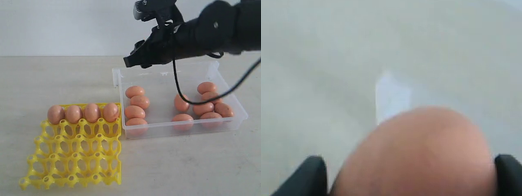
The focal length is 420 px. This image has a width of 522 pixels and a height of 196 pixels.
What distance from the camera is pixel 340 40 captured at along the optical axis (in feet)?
1.36

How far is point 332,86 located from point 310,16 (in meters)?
0.09

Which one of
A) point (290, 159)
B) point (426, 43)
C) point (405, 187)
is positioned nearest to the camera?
point (405, 187)

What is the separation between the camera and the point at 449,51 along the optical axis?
410mm

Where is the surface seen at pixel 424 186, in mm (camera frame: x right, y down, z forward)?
(7, 19, 95)

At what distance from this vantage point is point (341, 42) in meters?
0.41

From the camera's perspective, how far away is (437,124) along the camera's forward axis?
107mm

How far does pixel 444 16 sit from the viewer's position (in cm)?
43.4

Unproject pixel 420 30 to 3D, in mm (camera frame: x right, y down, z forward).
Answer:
(29, -68, 423)

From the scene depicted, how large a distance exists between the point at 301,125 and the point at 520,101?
194 millimetres

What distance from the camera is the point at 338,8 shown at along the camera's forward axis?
438 mm

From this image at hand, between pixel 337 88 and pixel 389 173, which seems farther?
pixel 337 88

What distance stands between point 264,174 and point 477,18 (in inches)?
9.95

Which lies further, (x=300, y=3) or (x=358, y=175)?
(x=300, y=3)

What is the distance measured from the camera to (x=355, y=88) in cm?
38.6

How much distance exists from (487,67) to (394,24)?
0.336 ft

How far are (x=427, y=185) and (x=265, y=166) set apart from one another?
274mm

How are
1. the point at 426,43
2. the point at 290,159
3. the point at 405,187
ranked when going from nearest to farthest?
the point at 405,187 < the point at 290,159 < the point at 426,43

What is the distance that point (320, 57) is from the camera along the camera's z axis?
1.326ft

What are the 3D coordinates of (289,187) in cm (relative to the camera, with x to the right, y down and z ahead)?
(-2.3, 2.0, 10.0)

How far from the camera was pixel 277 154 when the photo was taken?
0.35 metres

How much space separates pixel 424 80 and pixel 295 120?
12.0 cm

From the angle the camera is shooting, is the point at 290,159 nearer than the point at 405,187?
No
